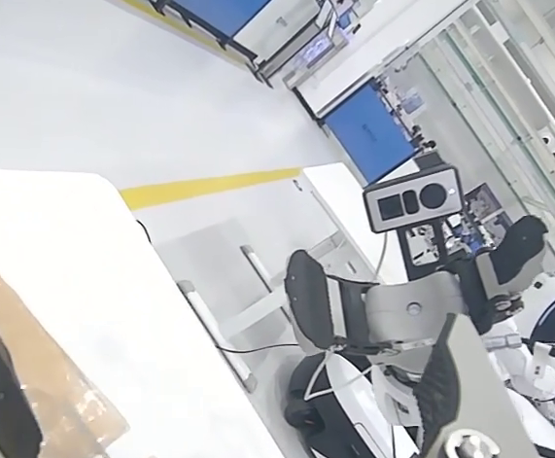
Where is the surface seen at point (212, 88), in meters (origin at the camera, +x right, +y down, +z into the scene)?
(-0.505, -1.075, 3.713)

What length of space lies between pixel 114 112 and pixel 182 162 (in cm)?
46.5

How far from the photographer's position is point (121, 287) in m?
0.49

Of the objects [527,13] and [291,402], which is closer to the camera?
[291,402]

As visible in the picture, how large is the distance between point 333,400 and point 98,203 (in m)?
1.39

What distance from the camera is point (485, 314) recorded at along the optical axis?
0.27m

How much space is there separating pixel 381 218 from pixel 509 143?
821.8 cm

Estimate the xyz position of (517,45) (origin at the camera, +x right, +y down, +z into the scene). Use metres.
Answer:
(3.552, -2.718, 7.708)

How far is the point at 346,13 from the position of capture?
7080mm

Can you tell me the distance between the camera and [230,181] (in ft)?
9.60

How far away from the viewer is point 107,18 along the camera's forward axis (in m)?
2.73

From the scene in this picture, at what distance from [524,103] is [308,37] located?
3846mm

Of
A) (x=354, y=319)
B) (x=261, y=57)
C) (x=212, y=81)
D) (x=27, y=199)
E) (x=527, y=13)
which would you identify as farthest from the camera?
(x=527, y=13)

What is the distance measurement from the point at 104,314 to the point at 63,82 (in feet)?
5.84

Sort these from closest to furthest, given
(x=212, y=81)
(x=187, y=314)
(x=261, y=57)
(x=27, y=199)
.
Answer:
(x=27, y=199) → (x=187, y=314) → (x=212, y=81) → (x=261, y=57)

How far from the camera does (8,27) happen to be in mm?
1789

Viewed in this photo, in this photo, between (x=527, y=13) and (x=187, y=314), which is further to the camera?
(x=527, y=13)

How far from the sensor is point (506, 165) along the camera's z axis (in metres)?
7.77

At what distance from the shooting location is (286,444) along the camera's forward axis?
5.602ft

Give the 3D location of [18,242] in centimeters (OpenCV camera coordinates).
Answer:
(-23.9, 1.0, 40.5)

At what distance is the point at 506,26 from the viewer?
7751 millimetres

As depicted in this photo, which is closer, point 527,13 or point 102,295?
point 102,295

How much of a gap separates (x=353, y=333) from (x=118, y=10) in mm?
3189
